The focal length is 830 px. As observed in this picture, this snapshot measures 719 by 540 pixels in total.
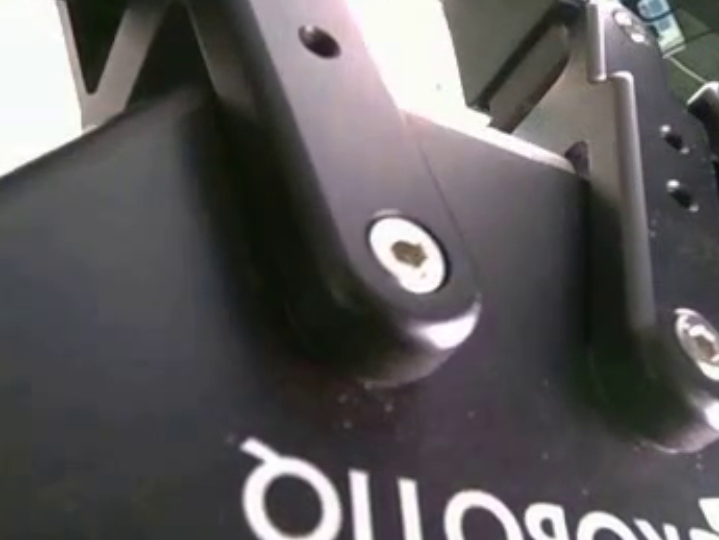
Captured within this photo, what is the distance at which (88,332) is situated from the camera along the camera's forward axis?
6.7 cm

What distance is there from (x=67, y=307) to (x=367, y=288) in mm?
25

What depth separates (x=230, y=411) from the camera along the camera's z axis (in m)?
0.068

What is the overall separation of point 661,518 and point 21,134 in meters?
0.472

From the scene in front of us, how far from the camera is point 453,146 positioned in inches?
4.06

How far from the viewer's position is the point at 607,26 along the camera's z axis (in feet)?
0.438

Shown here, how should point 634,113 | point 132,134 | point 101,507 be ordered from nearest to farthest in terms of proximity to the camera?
point 101,507
point 132,134
point 634,113

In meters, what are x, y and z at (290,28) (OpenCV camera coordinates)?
(-0.007, -0.026, 0.089)

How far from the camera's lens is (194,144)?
85mm

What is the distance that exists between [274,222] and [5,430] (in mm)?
31

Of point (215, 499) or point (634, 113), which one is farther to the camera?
point (634, 113)

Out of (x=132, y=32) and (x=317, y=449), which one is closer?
(x=317, y=449)

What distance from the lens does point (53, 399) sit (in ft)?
0.204

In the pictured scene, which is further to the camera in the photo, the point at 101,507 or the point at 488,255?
the point at 488,255

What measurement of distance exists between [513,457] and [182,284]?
0.035m

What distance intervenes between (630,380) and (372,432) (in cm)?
3.1

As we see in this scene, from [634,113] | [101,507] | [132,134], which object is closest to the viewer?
[101,507]

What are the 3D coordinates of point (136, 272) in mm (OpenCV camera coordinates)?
(-20, 0, 72)

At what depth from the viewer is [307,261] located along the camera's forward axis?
74 mm

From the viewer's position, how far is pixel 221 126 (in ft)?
0.286

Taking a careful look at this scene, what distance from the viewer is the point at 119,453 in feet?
0.203

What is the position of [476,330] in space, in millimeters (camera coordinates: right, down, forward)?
(12, 6, 86)
